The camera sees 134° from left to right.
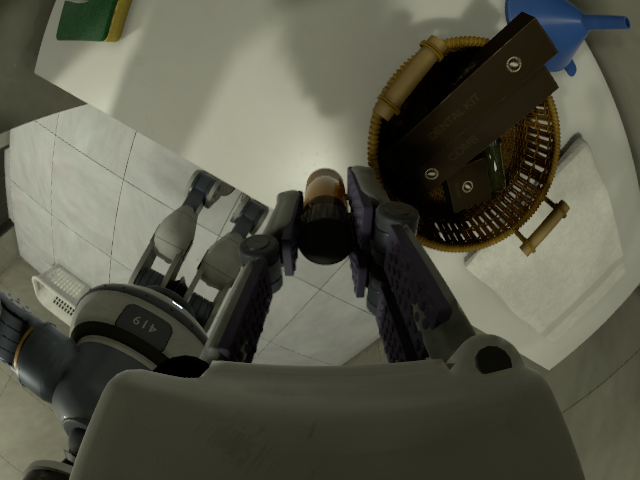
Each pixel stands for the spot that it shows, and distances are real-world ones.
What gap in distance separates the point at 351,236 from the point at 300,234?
0.022m

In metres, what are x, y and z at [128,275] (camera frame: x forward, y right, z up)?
(1.491, -1.268, -0.235)

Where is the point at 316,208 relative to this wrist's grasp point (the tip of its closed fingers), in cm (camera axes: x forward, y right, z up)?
(-1.0, -0.4, 0.5)

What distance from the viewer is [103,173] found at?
111.4 centimetres

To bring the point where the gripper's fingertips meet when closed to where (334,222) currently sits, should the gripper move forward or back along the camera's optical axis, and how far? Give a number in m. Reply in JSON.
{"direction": "back", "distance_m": 0.018}

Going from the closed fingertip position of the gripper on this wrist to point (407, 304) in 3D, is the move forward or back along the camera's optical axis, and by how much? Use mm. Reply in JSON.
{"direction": "back", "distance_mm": 60}

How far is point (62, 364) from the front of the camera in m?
0.223

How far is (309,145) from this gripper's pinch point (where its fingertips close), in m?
0.160

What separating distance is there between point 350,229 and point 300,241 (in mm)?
22

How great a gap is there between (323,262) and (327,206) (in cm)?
2.5

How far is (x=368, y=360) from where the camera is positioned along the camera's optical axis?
5.522ft

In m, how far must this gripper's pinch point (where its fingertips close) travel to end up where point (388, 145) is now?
0.141

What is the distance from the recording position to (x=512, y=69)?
0.138 m

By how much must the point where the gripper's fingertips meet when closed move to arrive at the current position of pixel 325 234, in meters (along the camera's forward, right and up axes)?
(-0.015, 0.000, -0.006)

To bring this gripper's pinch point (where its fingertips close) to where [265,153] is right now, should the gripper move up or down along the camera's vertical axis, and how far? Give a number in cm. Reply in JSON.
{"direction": "up", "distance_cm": 8.1}

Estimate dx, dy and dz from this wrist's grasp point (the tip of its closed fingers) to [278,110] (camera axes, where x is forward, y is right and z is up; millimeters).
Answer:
(115, -43, 118)

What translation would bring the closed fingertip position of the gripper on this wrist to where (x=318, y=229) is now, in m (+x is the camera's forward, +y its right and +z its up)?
(-0.016, -0.003, -0.004)

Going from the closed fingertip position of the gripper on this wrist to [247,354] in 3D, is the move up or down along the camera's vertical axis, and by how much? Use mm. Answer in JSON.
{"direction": "down", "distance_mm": 42}

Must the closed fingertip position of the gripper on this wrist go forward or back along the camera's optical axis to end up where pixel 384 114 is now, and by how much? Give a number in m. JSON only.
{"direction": "forward", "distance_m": 0.023}

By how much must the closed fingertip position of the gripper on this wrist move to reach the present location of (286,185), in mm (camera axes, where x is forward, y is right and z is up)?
(158, -39, 50)
